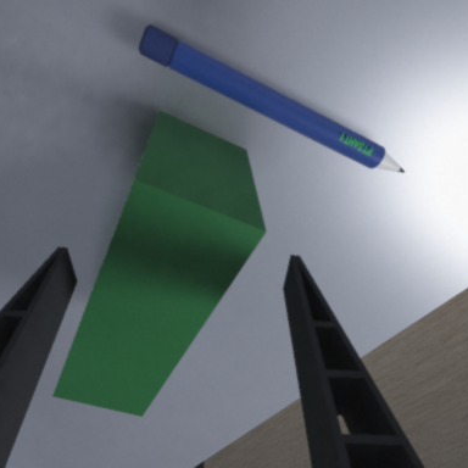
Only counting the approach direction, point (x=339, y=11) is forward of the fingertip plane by 5.6 cm.
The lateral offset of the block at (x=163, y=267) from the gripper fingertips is 0.3 cm left.
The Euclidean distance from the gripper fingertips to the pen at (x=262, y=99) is 6.5 cm.
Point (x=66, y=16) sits 9.2 cm from the gripper's fingertips.
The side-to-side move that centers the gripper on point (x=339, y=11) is 5.2 cm right.
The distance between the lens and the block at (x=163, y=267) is 10.5 cm.
